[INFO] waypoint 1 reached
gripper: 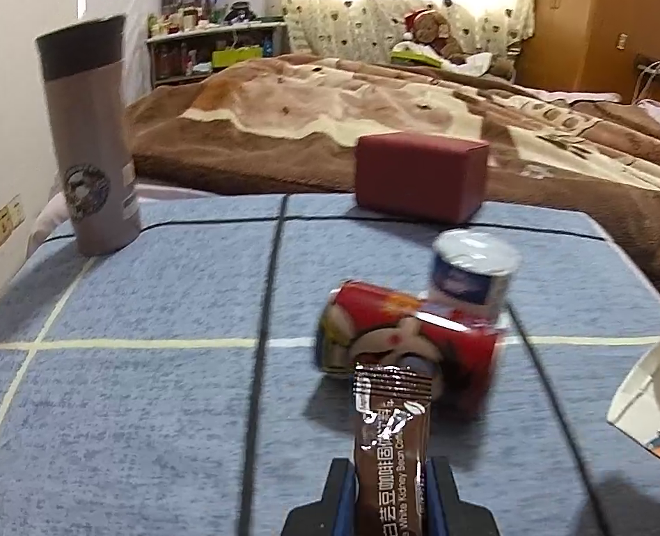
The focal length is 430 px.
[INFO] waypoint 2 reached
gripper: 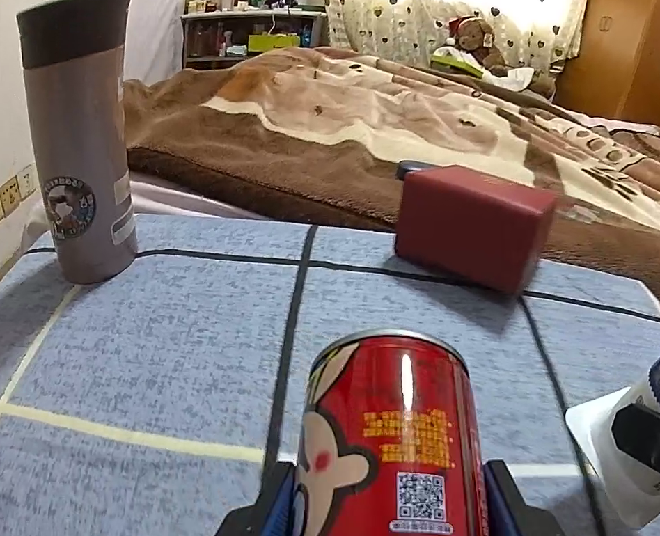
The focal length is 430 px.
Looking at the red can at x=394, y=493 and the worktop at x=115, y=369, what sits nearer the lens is the red can.
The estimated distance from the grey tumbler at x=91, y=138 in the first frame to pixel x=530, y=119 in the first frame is 112.1 centimeters.
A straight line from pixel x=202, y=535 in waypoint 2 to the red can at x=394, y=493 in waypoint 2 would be 11.0 centimeters long.
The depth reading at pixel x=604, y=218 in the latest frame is 57.0 centimeters.
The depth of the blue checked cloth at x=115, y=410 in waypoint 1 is 20.0 centimeters.
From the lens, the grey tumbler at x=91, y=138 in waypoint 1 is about 28.9 centimeters away.
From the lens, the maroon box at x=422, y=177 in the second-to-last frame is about 34.4 centimeters away.
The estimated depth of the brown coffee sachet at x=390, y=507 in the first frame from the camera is 10.0 centimeters.
